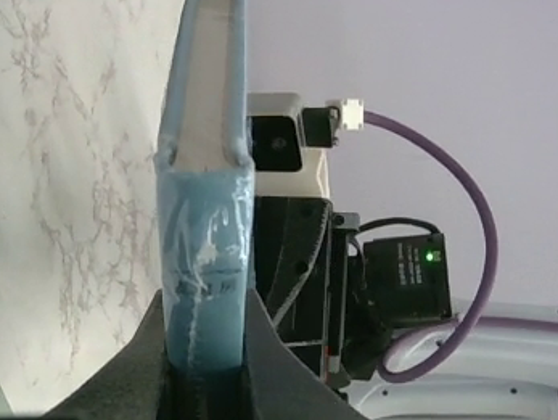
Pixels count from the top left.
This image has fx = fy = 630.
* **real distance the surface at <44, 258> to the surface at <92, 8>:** 22.5 centimetres
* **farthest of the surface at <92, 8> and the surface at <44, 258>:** the surface at <92, 8>
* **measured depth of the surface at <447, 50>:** 80.5 centimetres
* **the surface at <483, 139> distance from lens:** 83.1 centimetres
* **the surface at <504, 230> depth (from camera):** 86.4 centimetres
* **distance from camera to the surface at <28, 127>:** 42.1 centimetres
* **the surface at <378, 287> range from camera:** 40.6 centimetres
